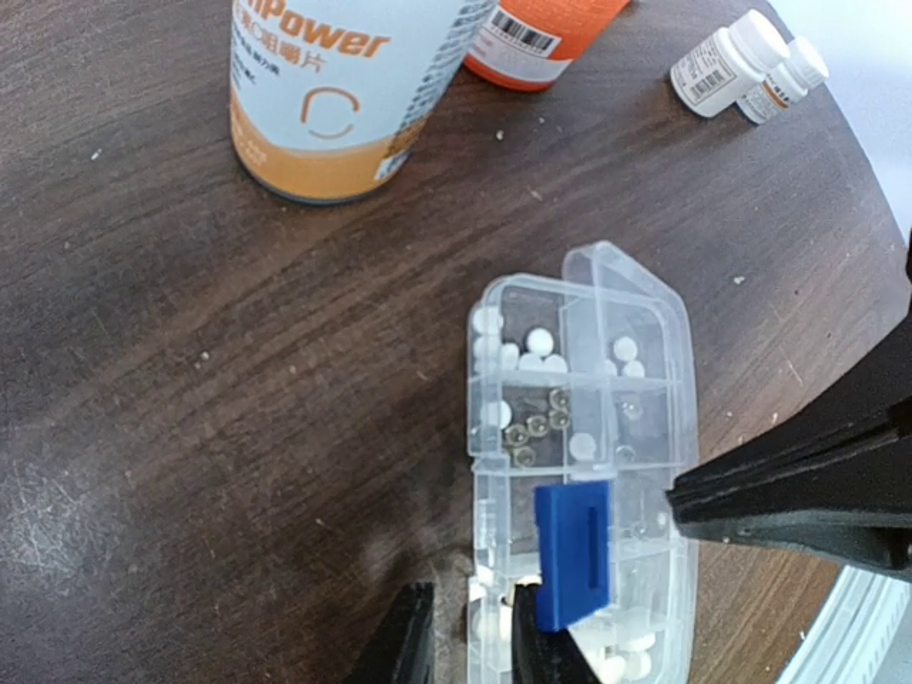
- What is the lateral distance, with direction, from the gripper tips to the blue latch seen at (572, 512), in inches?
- Right by 0.6 in.
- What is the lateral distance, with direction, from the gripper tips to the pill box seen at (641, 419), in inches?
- Right by 2.0 in.
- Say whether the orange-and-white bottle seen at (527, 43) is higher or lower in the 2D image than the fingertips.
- Higher.
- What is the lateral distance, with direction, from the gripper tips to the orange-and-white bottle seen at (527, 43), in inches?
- Right by 0.7 in.
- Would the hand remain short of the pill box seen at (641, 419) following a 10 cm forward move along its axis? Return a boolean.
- False
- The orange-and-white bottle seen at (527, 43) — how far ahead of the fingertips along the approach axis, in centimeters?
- Approx. 10.2 cm.
